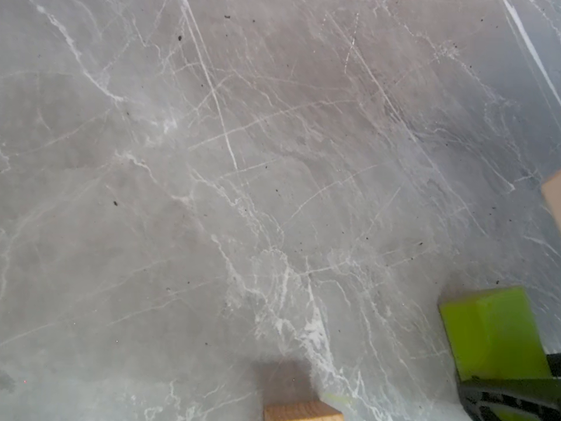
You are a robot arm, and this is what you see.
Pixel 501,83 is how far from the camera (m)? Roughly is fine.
0.27 meters
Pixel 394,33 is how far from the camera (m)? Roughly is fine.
0.26 meters
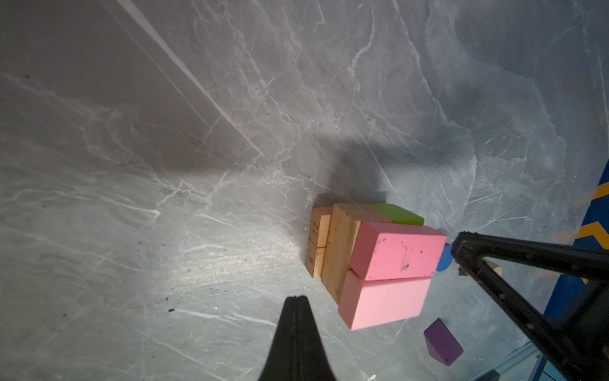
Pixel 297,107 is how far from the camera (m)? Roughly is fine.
0.14 meters
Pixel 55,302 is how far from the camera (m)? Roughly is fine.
0.12 meters
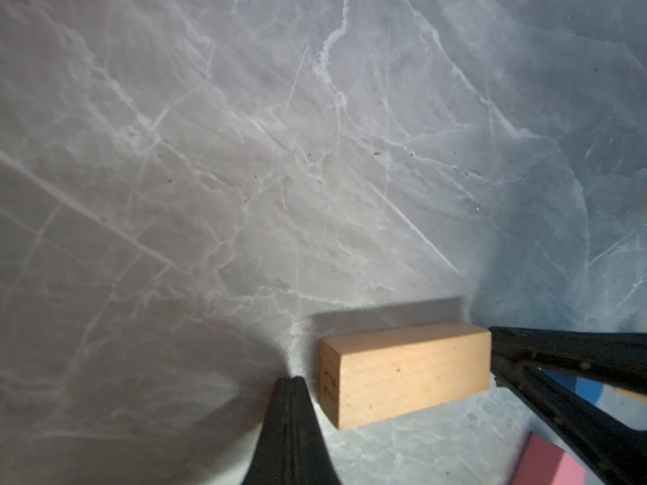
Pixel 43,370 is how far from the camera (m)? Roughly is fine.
0.07 meters
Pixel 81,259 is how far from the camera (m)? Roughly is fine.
0.07 meters
